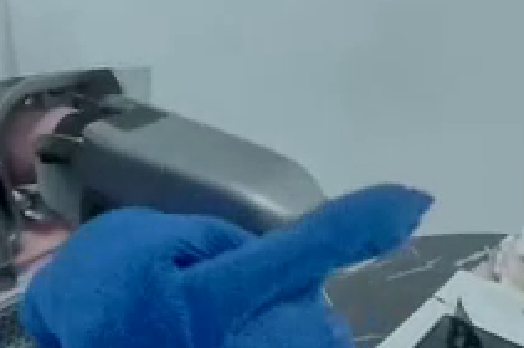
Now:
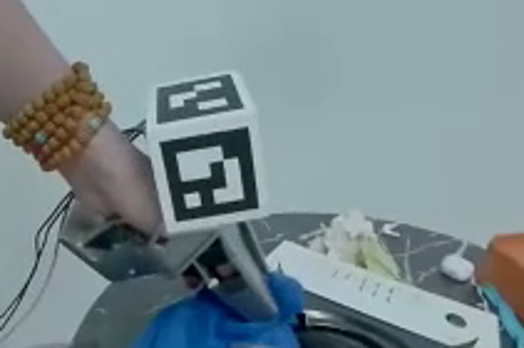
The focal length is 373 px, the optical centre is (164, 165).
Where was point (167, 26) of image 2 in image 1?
[278, 40]
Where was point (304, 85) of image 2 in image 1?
[433, 90]
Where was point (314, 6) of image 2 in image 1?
[433, 0]
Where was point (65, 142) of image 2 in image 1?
moved
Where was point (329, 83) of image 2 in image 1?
[461, 84]
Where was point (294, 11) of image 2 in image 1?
[411, 9]
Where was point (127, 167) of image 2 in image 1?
moved
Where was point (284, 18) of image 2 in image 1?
[401, 18]
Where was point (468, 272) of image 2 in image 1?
out of view
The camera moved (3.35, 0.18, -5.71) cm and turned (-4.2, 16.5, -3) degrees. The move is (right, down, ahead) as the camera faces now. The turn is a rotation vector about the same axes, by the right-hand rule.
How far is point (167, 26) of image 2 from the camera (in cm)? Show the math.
Same point in image 1: (278, 40)
Lens distortion: too large to triangulate
Depth by eye ≈ 101.0 cm
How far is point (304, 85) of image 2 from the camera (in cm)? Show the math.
Same point in image 1: (433, 90)
Lens distortion: too large to triangulate
Depth by eye ≈ 106.8 cm
